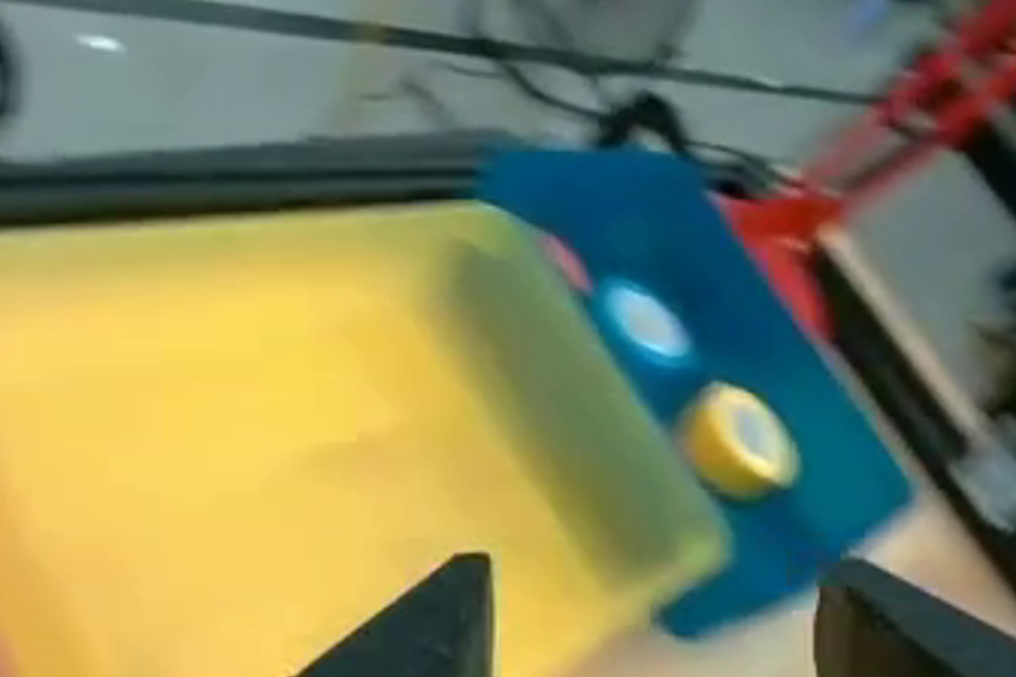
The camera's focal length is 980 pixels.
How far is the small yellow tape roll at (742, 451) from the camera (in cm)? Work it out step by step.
True span ≈ 6.8 cm
Edge pixels: (695, 401), (783, 489)
Span in the image = √((783 − 695)² + (489 − 401)²) = 124 px
Depth = focal length × true span / span in the image = 980 × 6.8 / 124 = 53.7 cm
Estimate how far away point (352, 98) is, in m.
2.10
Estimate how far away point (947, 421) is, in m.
0.78
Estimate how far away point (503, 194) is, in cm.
49.0
